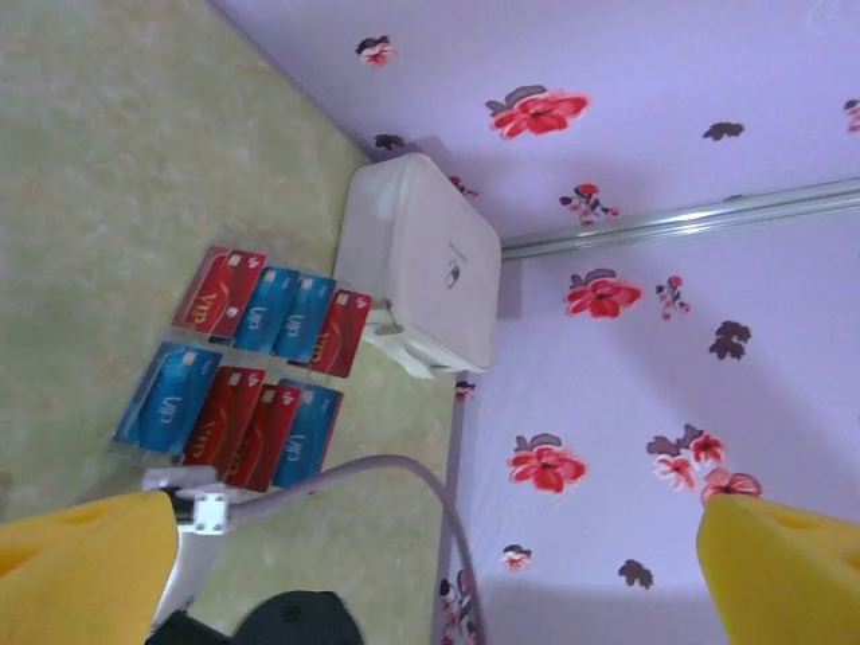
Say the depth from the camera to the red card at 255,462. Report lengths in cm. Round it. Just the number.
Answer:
40
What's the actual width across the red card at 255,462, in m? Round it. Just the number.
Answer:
0.03
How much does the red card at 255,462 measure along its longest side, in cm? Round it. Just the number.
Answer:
8
